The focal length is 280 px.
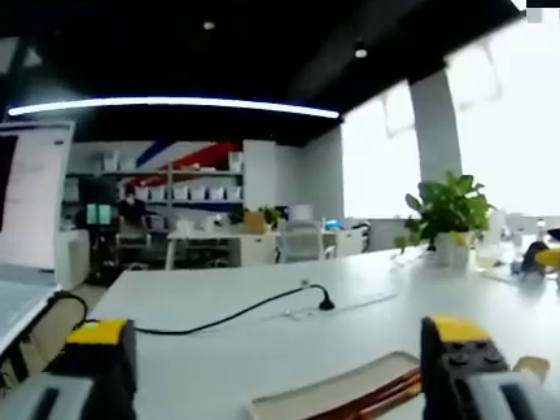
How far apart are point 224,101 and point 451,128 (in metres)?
3.020

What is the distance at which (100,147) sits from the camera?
428.2 centimetres

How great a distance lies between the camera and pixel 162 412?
219mm

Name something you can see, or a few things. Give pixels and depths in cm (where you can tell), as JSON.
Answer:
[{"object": "black cable", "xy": [235, 313]}, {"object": "shallow beige case", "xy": [329, 392], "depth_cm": 27.6}]

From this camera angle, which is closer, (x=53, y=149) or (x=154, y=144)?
(x=53, y=149)

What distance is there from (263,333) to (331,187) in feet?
15.105

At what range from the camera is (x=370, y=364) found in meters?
0.329

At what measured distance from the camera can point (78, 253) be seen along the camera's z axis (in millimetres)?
2859

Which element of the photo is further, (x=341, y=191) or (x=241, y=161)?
(x=241, y=161)

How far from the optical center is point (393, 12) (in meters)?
1.978

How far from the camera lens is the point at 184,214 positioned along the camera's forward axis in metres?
4.775

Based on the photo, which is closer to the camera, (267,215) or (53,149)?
(53,149)

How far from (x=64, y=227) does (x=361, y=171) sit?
4.522m

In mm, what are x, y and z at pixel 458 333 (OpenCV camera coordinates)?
(66, 47, 78)

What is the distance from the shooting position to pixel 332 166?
192.74 inches

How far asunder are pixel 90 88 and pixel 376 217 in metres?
4.705

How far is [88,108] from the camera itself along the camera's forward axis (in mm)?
3604

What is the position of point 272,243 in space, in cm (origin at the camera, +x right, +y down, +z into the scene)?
(-8.2, 38.1, 312.0)
